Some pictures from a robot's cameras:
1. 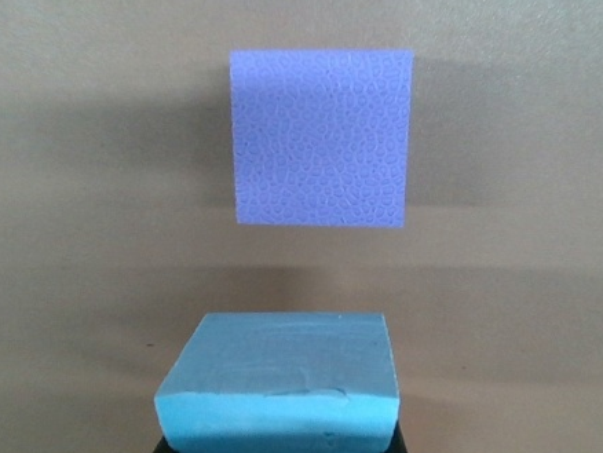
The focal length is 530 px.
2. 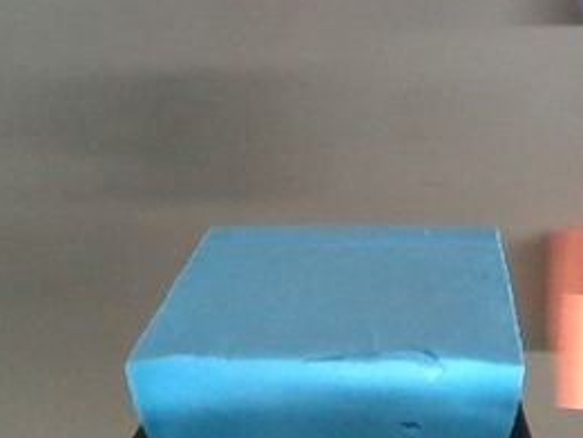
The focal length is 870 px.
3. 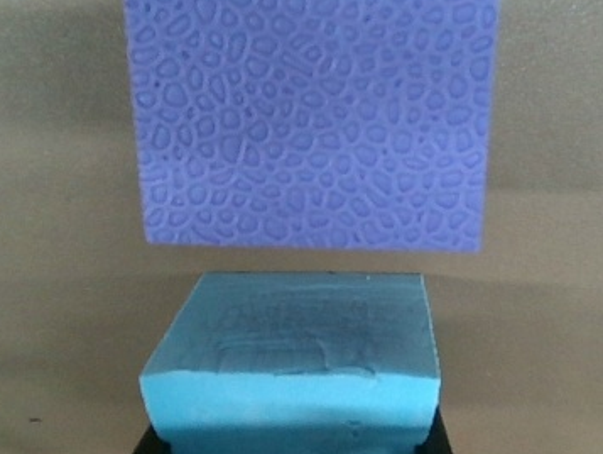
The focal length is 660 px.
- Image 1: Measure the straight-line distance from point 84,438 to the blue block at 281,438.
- 0.231 metres
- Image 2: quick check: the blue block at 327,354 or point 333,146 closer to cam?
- the blue block at 327,354
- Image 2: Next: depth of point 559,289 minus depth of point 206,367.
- 0.275 metres
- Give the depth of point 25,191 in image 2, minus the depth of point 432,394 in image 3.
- 0.316 metres
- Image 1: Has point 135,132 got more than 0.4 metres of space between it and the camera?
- no
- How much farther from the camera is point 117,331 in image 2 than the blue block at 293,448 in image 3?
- 0.339 metres
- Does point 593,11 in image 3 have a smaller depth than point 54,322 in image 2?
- yes
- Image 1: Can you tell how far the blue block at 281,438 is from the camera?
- 0.132 metres
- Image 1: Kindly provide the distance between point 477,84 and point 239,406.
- 0.172 metres
